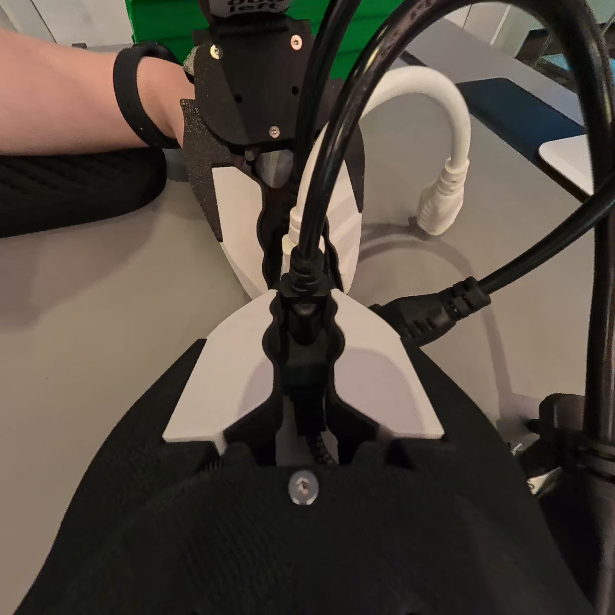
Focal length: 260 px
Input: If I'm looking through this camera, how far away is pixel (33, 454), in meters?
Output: 0.137 m.
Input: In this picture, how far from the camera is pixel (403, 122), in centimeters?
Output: 31.6 cm.
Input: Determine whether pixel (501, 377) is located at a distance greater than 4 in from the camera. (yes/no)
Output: Yes.
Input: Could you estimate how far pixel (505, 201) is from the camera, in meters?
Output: 0.248 m.
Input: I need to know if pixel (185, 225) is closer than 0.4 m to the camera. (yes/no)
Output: Yes.
